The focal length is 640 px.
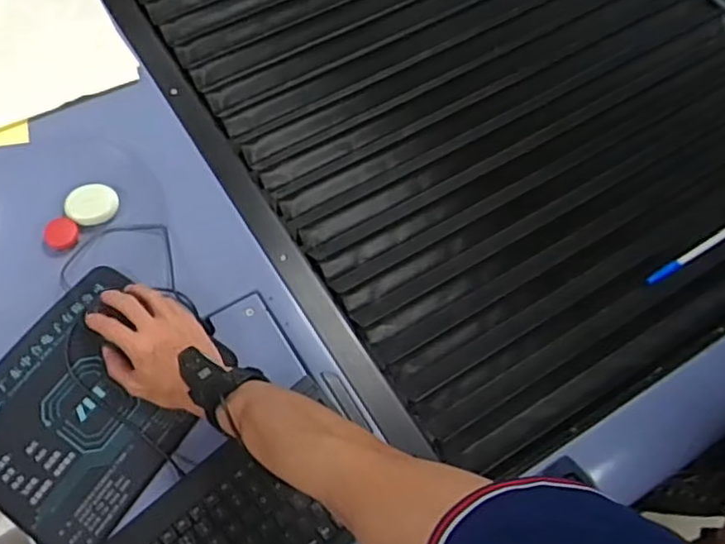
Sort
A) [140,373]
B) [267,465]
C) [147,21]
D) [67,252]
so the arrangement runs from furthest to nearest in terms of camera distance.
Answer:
[147,21], [67,252], [140,373], [267,465]

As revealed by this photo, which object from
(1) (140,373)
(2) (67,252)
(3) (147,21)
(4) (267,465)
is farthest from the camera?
(3) (147,21)

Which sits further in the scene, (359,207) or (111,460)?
(359,207)

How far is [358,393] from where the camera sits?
2.214 feet

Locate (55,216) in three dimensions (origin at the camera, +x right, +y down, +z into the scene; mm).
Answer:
(-365, -67, 735)

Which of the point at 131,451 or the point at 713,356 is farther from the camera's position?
the point at 713,356

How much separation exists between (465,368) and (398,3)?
512mm

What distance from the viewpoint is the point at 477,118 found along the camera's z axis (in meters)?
0.834

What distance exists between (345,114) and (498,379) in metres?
0.377

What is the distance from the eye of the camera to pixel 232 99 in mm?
814

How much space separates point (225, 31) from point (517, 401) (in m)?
0.603

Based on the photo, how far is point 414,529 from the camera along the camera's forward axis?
1.168 ft

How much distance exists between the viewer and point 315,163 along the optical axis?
0.788 m

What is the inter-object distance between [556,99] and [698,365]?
367 millimetres

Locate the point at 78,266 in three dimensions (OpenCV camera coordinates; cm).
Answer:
(-32.7, -0.6, 71.1)

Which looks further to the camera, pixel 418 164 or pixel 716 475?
pixel 716 475

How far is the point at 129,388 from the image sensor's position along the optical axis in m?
0.622

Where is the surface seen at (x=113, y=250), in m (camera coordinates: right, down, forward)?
(-0.290, -0.026, 0.726)

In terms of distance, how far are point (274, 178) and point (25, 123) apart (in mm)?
319

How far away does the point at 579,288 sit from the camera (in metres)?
0.753

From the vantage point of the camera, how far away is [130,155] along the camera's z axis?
75.6cm

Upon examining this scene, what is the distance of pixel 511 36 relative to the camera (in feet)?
2.979

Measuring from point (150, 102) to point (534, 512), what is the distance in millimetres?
671
